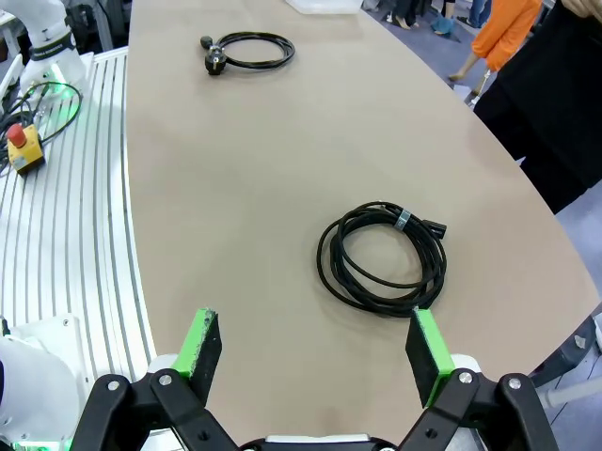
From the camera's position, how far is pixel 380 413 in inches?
11.27

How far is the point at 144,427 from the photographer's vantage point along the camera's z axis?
0.09 metres

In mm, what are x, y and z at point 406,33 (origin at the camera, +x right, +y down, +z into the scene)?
(1002, -1934, 2782)

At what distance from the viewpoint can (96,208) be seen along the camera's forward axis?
0.53 metres

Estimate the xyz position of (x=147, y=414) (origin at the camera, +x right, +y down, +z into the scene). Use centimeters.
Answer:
(-4.8, 5.6, 8.7)

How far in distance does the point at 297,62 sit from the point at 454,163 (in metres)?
0.33

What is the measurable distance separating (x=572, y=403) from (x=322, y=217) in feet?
5.47

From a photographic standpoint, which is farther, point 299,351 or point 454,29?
point 454,29

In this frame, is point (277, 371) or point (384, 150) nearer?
point (277, 371)

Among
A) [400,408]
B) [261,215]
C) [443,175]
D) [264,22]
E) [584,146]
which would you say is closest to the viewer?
[400,408]

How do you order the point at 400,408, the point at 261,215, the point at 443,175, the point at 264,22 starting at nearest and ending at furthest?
1. the point at 400,408
2. the point at 261,215
3. the point at 443,175
4. the point at 264,22

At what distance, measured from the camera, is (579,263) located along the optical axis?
16.17 inches

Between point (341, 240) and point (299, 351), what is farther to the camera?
point (341, 240)

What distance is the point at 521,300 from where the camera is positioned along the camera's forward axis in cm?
36.7

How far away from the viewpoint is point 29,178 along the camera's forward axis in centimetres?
54.8

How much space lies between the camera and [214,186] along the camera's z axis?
402 mm

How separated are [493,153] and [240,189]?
0.42 metres

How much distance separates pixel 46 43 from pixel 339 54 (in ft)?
2.35

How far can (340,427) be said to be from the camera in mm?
276

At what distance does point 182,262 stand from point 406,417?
0.28 meters

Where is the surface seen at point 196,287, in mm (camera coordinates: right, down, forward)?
(-109, 55, 333)

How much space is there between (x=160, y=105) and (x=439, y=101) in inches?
19.13

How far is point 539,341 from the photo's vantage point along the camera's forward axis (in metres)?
0.34
